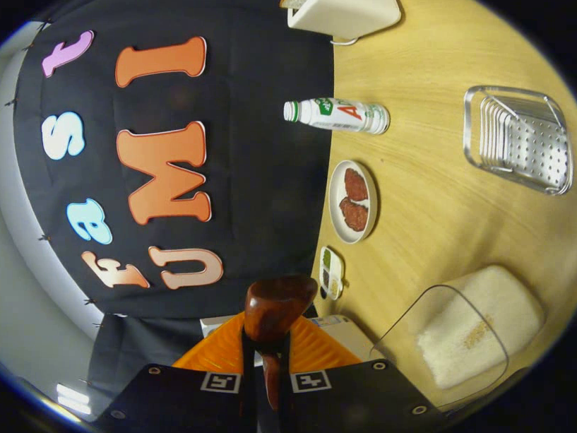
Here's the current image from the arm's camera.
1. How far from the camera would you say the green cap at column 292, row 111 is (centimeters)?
Approximately 33.5 centimeters.
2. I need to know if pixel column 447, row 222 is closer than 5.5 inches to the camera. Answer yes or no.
No.
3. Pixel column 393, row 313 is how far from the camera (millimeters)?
Approximately 389 millimeters.
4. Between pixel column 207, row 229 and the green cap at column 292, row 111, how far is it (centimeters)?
Approximately 63.0 centimeters.
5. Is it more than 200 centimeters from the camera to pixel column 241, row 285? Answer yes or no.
No.
